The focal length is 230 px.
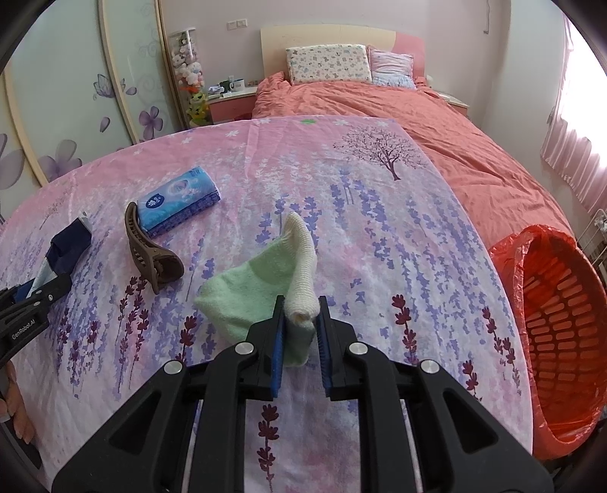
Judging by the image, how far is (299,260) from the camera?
4.66 inches

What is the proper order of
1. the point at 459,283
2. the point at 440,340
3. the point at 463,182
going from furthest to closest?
1. the point at 463,182
2. the point at 459,283
3. the point at 440,340

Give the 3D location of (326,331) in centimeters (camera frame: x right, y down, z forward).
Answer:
(0.9, 3.2, 8.5)

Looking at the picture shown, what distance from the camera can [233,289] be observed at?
12.0cm

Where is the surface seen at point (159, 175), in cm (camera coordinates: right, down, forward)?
(-17.5, -8.8, 23.7)

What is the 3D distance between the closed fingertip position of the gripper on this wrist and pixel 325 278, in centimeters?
2.5

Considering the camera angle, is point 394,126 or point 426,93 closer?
point 394,126

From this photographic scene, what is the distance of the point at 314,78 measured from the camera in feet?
4.747

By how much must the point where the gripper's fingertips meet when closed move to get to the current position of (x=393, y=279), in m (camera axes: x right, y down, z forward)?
(0.056, -0.016, 0.010)

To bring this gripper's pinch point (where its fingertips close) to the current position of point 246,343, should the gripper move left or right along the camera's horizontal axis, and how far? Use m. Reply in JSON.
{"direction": "left", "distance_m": 0.021}

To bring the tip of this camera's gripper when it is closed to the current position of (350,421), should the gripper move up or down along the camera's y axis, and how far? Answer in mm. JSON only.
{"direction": "down", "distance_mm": 48}

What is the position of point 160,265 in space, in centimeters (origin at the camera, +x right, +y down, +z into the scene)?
(-9.2, 1.2, 13.1)

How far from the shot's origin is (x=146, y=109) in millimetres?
1234

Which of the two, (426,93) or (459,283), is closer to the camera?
(459,283)

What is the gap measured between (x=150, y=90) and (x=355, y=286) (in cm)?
206.0

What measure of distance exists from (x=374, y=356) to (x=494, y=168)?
1.096 m

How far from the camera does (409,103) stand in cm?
120.7

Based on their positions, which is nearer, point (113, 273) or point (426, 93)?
point (113, 273)

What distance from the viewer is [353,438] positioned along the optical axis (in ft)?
0.270

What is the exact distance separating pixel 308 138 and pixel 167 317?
24.4 centimetres

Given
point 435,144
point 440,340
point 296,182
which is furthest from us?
point 435,144

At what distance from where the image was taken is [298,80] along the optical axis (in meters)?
1.447

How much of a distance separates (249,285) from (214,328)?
34 millimetres

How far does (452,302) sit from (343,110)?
3.952ft

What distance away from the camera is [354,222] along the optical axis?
17.1 cm

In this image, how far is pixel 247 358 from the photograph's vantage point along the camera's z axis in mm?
69

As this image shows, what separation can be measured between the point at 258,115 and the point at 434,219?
49.03 inches
